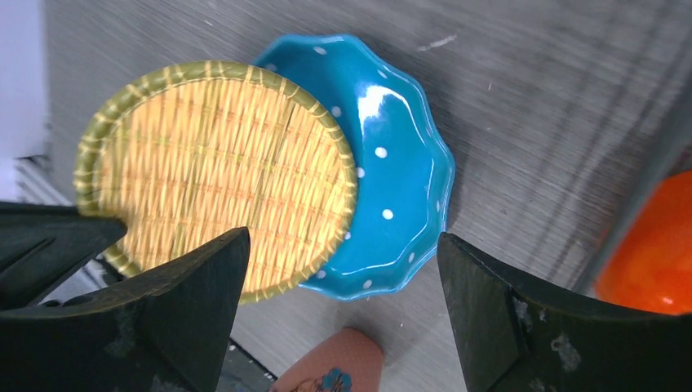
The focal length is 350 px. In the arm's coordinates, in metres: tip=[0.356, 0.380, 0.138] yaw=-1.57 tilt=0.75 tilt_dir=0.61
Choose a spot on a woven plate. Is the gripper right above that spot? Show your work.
Woven plate: pixel (215, 150)
Where the gripper would land: (416, 183)
Gap right in the picture ≈ -0.115 m
Gap up in the picture ≈ 0.023 m
Picture right, in the arm's axes = (cos(yaw), sin(yaw)) = (cos(-1.57), sin(-1.57)) = (0.001, -1.000)
Picture up, in the arm's axes = (-sin(yaw), cos(yaw)) = (1.000, 0.001)
Move = gap right × picture right + gap up × picture up = -0.115 × (0.001, -1.000) + 0.023 × (1.000, 0.001) = (0.023, 0.115) m
Target = tip + move = (0.356, 0.380) + (0.023, 0.115) = (0.379, 0.495) m
Length of the move = √(0.023² + 0.115²) = 0.117 m
Lined up (within 0.02 m)? 0.117 ≥ 0.02, so no
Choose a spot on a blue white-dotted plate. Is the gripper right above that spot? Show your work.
Blue white-dotted plate: pixel (373, 97)
Where the gripper would land: (416, 183)
Gap right in the picture ≈ -0.032 m
Gap up in the picture ≈ 0.056 m
Picture right, in the arm's axes = (cos(yaw), sin(yaw)) = (cos(-1.57), sin(-1.57)) = (0.001, -1.000)
Picture up, in the arm's axes = (-sin(yaw), cos(yaw)) = (1.000, 0.001)
Move = gap right × picture right + gap up × picture up = -0.032 × (0.001, -1.000) + 0.056 × (1.000, 0.001) = (0.056, 0.032) m
Target = tip + move = (0.356, 0.380) + (0.056, 0.032) = (0.412, 0.412) m
Length of the move = √(0.056² + 0.032²) = 0.064 m
Lined up (within 0.02 m)? 0.064 ≥ 0.02, so no
